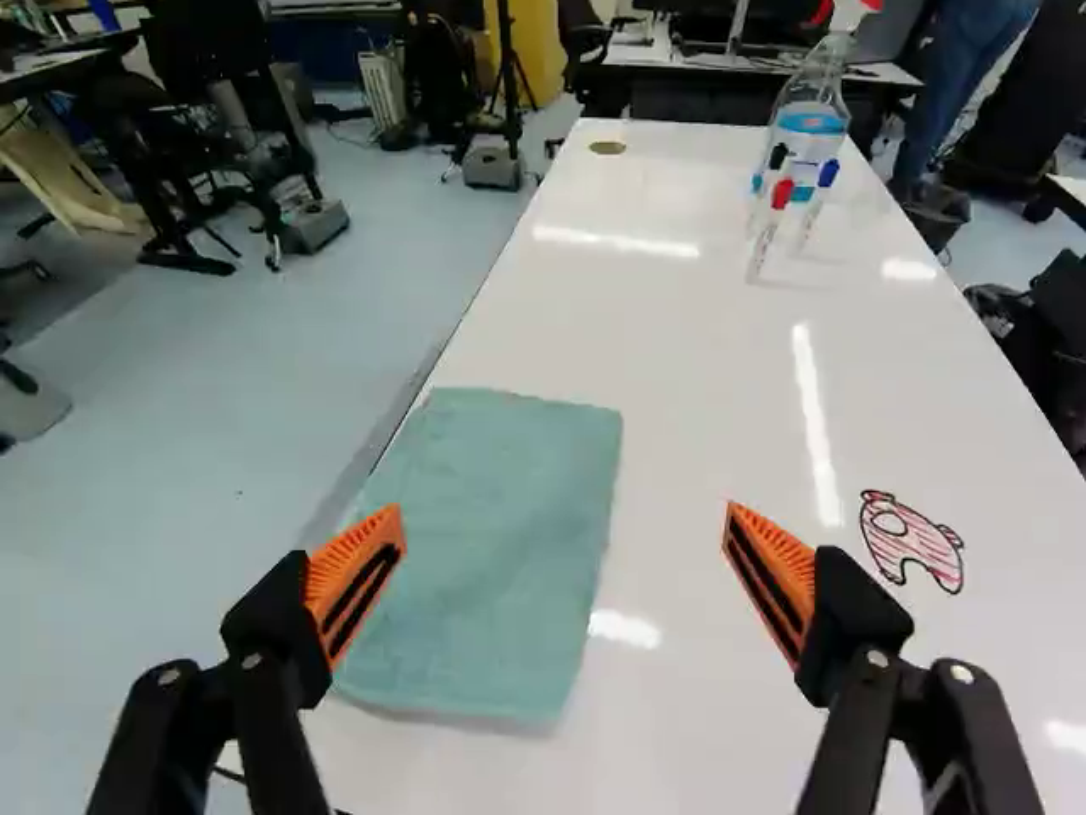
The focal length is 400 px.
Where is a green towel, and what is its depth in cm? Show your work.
Location: (501, 535)
Opposite edges: (451, 718), (501, 393)
Size in pixels = √((501 - 451)² + (718 - 393)²) = 329 px
Actual size ≈ 24.7 cm
Distance from the camera = focal length · actual size / size in pixels = 400 · 24.7 / 329 = 30.0 cm
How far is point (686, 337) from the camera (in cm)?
44.5
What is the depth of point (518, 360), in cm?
42.0
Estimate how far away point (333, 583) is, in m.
0.128
